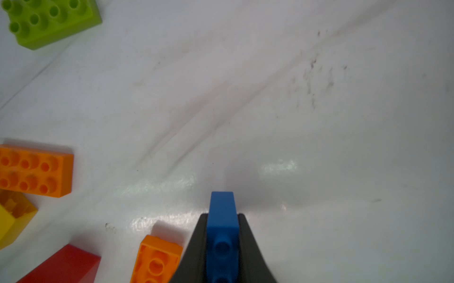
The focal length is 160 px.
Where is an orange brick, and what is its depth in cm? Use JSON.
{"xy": [35, 171], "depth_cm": 12.3}
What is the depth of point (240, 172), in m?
0.130
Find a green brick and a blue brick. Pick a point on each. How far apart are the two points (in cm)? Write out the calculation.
Green brick: pixel (45, 21), depth ~ 11.9 cm
Blue brick: pixel (223, 226), depth ~ 7.6 cm
Difference across the image ~ 18.0 cm
Depth difference = 11.9 - 7.6 = 4.3 cm
Straight-line distance = sqrt(difference across the image**2 + depth difference**2) = sqrt(18.0**2 + 4.3**2) = 18.5 cm
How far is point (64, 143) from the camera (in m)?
0.132
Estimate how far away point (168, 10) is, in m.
0.127
